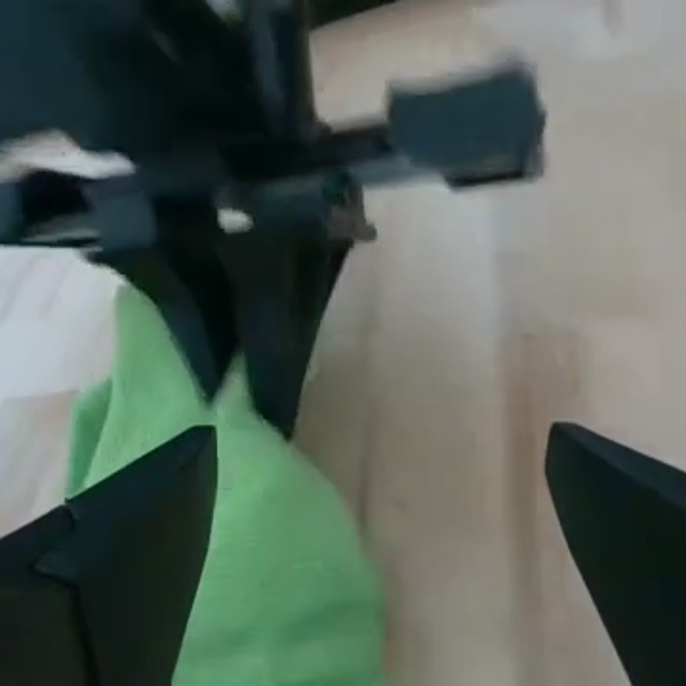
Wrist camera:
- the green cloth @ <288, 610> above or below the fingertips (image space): below
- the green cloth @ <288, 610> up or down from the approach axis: down
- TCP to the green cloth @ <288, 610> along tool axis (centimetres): 3.2
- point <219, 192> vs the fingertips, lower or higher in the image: higher
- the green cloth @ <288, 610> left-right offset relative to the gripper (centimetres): left by 2.1
